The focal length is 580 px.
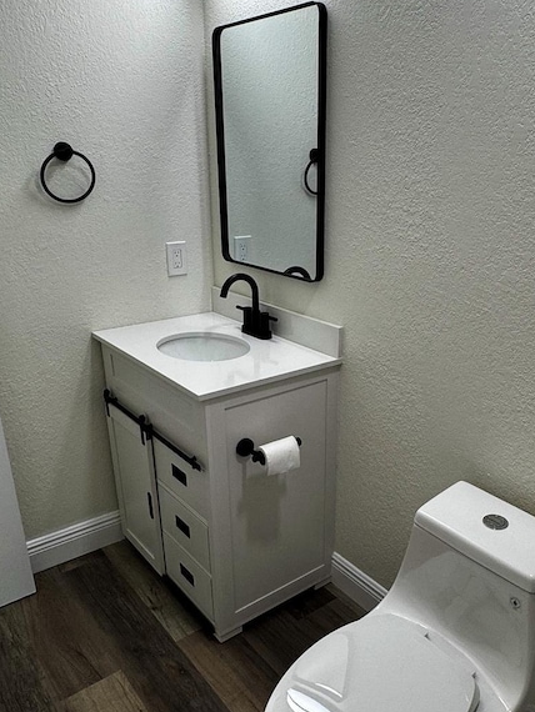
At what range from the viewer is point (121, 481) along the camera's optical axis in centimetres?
220

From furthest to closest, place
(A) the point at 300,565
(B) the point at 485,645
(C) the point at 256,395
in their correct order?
(A) the point at 300,565
(C) the point at 256,395
(B) the point at 485,645

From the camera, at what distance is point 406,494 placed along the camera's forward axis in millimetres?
1657

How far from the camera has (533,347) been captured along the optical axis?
125cm

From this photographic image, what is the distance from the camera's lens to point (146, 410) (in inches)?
73.4

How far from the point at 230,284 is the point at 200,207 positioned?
0.38 m

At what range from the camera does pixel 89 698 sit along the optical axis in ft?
5.30

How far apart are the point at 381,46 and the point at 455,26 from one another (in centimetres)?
22

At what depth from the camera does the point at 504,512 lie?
4.23 ft

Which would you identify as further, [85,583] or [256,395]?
[85,583]

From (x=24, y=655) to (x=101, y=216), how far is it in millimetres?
1397

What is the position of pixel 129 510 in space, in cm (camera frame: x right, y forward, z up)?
(-51, 220, -58)

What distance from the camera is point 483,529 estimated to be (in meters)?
1.23

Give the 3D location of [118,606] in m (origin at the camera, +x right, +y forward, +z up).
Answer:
(-0.50, 1.96, -0.84)

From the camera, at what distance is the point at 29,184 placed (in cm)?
187

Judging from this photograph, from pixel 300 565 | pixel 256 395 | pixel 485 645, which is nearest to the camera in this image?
pixel 485 645

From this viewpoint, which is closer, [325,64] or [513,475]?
[513,475]

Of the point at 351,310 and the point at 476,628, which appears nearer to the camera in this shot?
the point at 476,628

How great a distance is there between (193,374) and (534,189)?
977mm

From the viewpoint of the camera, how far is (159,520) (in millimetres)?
1973

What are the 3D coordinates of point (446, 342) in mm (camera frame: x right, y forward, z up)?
(457, 1451, 33)

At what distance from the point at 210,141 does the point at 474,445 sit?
4.65ft

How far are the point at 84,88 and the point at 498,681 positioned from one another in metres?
1.97
